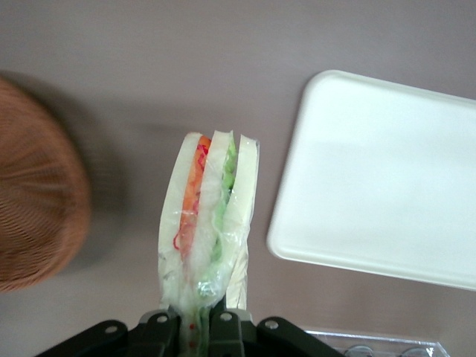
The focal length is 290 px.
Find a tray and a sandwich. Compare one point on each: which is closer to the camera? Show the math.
Tray: at (387, 171), depth ≈ 39.6 cm
Sandwich: at (209, 216), depth ≈ 14.0 cm
Comparison: 14.0 < 39.6
Closer to the camera: sandwich
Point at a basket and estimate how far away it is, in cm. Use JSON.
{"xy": [37, 216], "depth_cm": 39.0}
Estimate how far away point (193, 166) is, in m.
0.158
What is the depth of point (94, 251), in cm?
43.0
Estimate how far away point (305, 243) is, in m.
0.429
